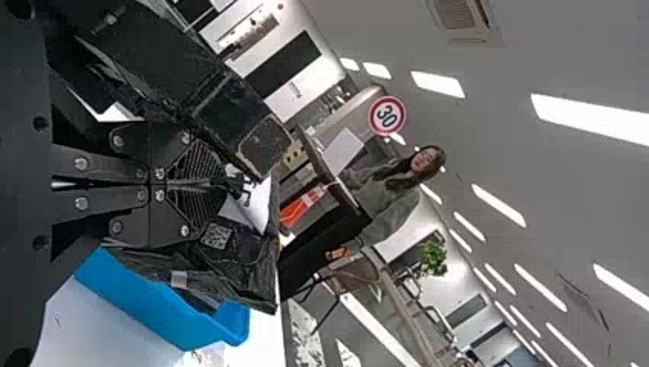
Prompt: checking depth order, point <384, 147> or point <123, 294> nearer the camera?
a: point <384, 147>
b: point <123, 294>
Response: b: point <123, 294>

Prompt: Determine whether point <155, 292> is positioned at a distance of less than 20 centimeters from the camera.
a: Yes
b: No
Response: b: No

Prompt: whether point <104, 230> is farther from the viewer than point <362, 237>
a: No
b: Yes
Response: a: No

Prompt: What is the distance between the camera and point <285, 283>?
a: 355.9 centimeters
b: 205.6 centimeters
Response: b: 205.6 centimeters

